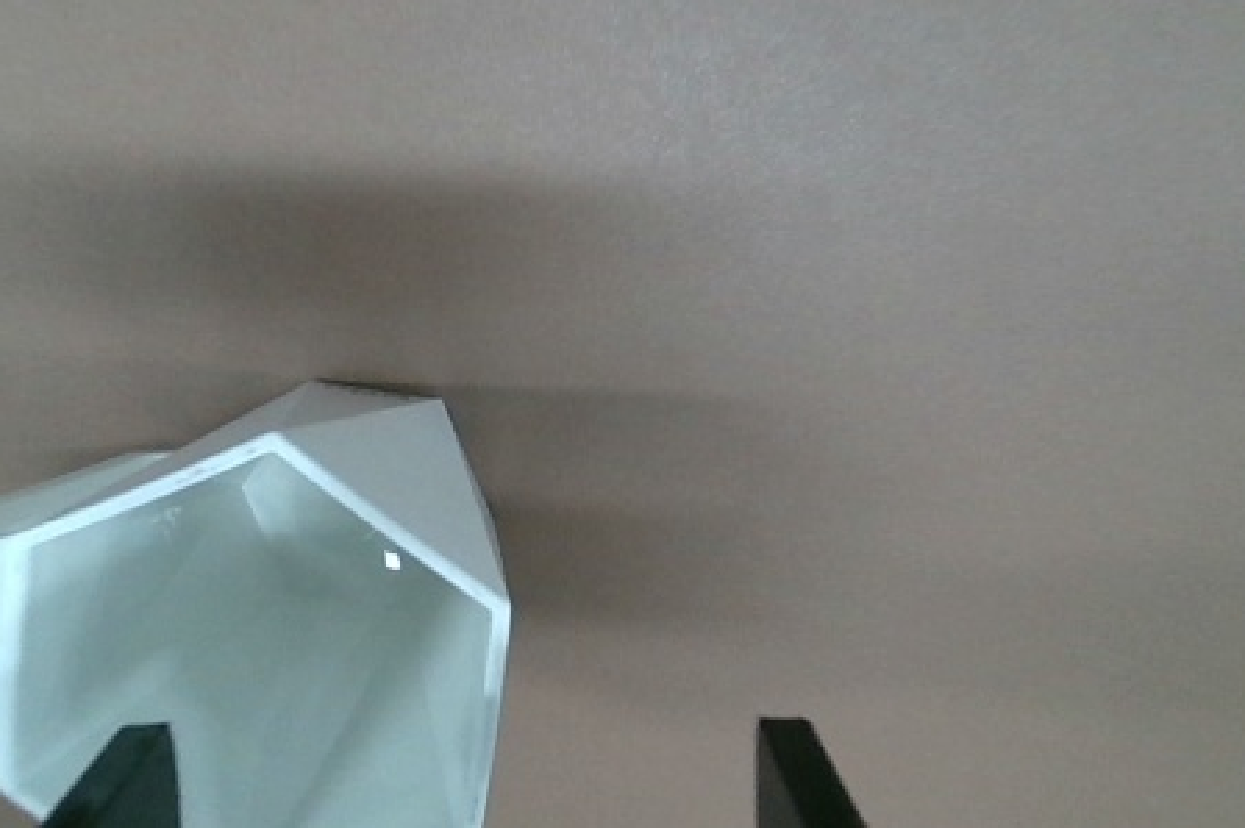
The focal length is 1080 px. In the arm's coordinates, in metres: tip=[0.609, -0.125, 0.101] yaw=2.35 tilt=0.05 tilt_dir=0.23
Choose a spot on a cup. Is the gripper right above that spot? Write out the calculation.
Cup: pixel (298, 659)
Spot straight below the gripper: (473, 709)
Gap right in the picture ≈ -0.042 m
Gap up in the picture ≈ -0.017 m (measured parallel to the ground, though from here the point appears above the landing spot)
Picture right, in the arm's axes = (cos(yaw), sin(yaw)) = (cos(2.35), sin(2.35)) = (-0.703, 0.711)
Picture up, in the arm's axes = (-sin(yaw), cos(yaw)) = (-0.711, -0.703)
Move = gap right × picture right + gap up × picture up = -0.042 × (-0.703, 0.711) + (-0.017) × (-0.711, -0.703) = (0.042, -0.018) m
New position = tip + move = (0.609, -0.125) + (0.042, -0.018) = (0.651, -0.143) m
Distance to move = √(0.042² + (-0.018)²) = 0.046 m
Lined up (within 0.02 m)? 0.046 ≥ 0.02, so no
